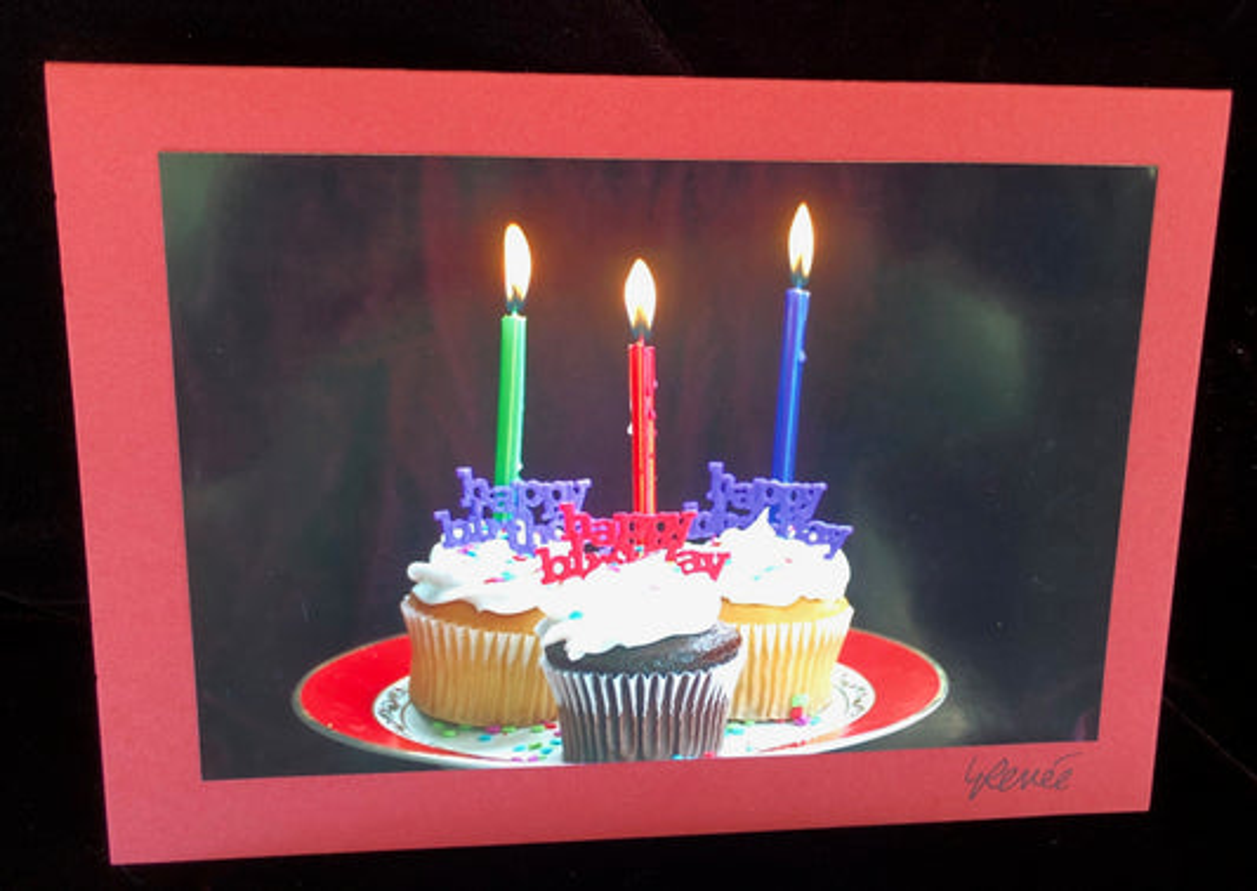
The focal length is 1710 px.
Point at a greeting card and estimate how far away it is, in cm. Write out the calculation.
Position in the image: (623, 451)
Edge pixels: (86, 460), (1189, 423)
Apparent size = sqrt((1189 - 86)**2 + (460 - 423)**2) = 1104 px
True size ~ 17.3 cm
Distance from the camera = focal length * true size / apparent size = 1710 * 17.3 / 1104 = 26.8 cm
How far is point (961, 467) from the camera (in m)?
0.270
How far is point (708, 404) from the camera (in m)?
0.270
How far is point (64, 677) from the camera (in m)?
0.302
